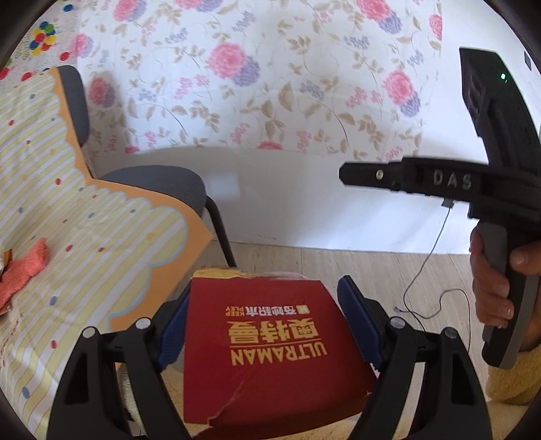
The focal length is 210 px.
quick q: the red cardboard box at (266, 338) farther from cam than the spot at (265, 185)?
no

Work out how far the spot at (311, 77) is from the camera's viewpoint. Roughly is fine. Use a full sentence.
Along the camera's viewing axis, the spot at (311, 77) is 45 cm out.

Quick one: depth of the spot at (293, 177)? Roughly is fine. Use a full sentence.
The depth of the spot at (293, 177) is 66 cm.

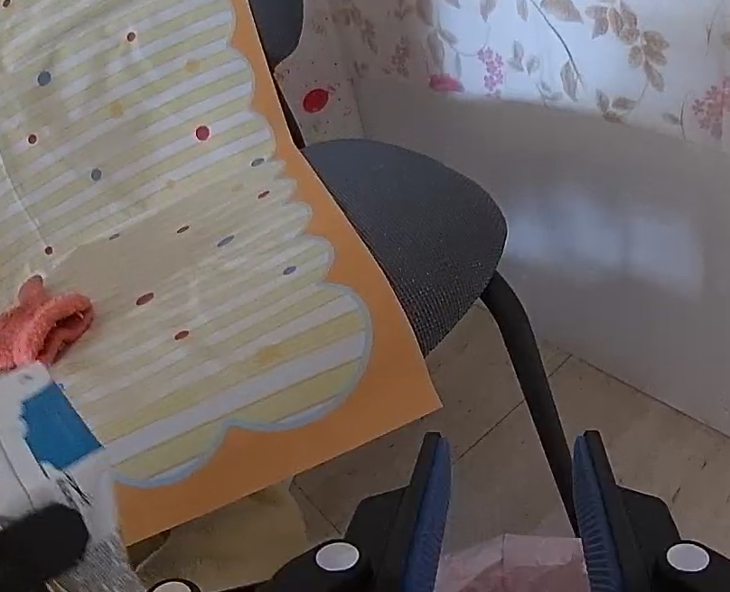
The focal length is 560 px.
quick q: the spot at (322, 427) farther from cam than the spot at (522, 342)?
no

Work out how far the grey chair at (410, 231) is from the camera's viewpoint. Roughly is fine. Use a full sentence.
Along the camera's viewing axis, the grey chair at (410, 231) is 34 cm out.

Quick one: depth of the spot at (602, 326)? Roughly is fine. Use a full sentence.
The depth of the spot at (602, 326) is 74 cm.

